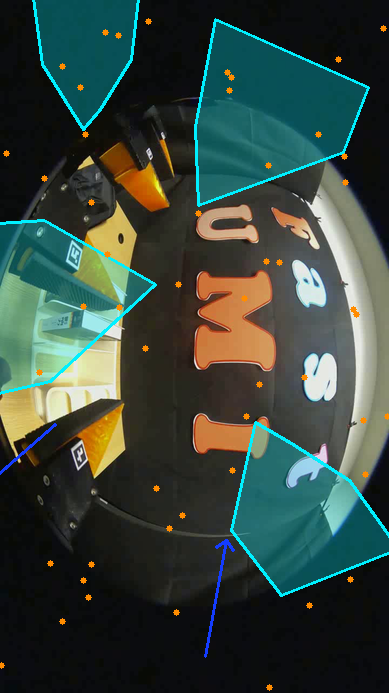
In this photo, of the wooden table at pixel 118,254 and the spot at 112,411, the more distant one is the wooden table at pixel 118,254.
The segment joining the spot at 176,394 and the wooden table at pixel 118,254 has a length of 0.651 meters.
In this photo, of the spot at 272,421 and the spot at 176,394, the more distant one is the spot at 176,394.
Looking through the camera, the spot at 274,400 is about 0.473 meters away.
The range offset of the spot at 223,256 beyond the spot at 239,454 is 0.126 meters.
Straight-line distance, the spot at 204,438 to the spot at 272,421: 0.254 meters.
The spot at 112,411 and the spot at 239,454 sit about 0.531 meters from each other.
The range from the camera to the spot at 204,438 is 0.522 meters.
